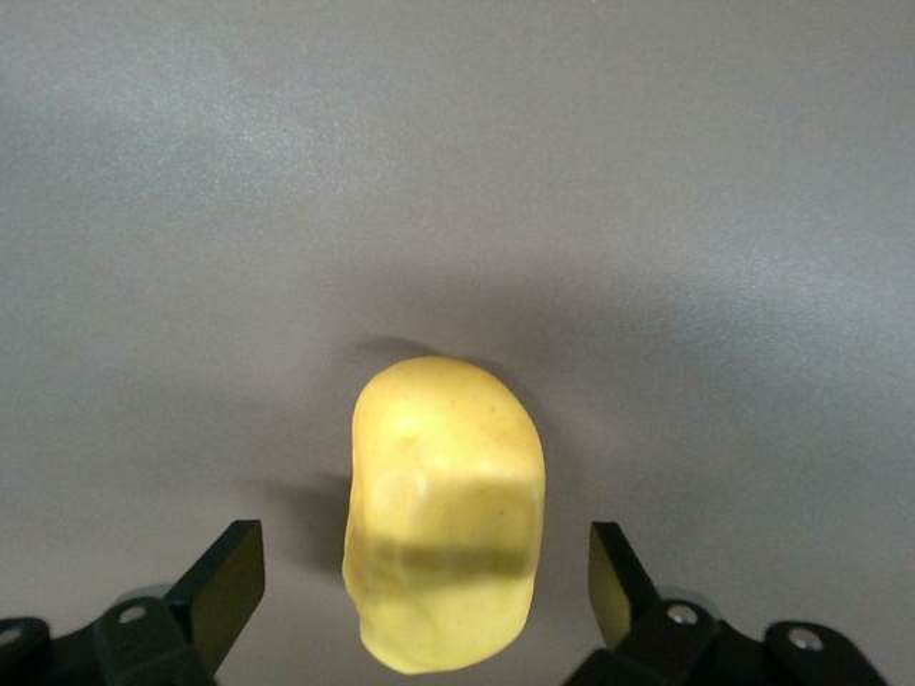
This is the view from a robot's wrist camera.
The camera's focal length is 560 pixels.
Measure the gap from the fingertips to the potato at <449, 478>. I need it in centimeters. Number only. 4.6
